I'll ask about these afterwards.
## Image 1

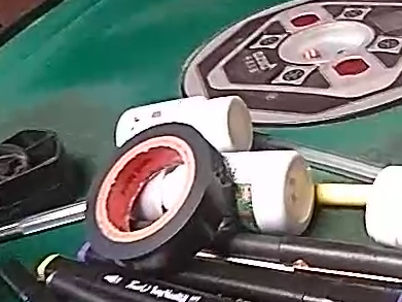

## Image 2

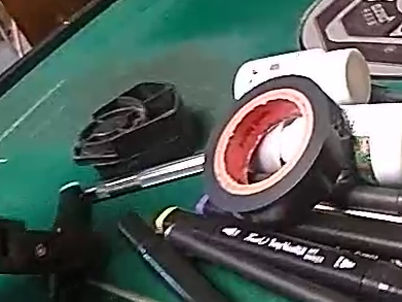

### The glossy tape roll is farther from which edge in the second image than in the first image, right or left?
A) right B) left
B) left

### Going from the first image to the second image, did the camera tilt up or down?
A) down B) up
A) down

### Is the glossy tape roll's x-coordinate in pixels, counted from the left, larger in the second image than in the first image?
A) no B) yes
B) yes

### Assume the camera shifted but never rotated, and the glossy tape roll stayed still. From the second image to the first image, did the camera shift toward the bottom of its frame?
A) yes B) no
B) no

